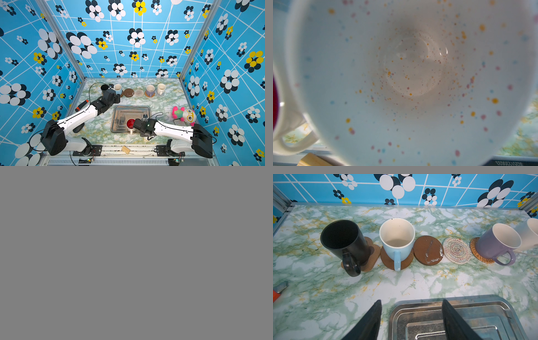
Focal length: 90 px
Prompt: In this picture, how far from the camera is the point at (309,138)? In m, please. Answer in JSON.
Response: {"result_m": 0.097}

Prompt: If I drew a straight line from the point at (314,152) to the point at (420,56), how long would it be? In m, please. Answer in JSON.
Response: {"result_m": 0.229}

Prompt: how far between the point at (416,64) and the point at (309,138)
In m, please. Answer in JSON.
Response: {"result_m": 0.139}

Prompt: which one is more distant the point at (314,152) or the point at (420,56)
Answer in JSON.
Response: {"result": "point at (314,152)"}

